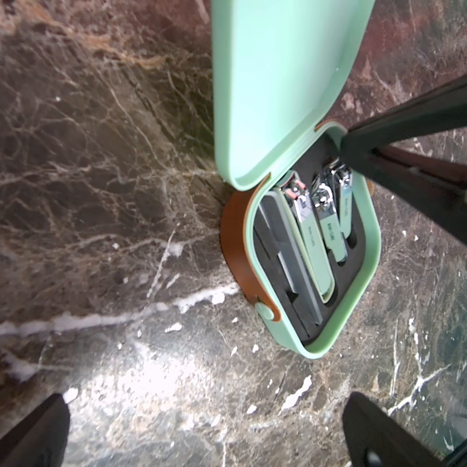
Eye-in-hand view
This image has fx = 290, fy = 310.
If the robot grabbed the brown strap at 233,236 when it meant to grab the small clipper at 346,207, did it err to the right or left?
Options: right | left
left
To keep clear of the small clipper at 346,207, should the operator jog the gripper to the left or right, as seen in the camera image?
Options: right | left
left
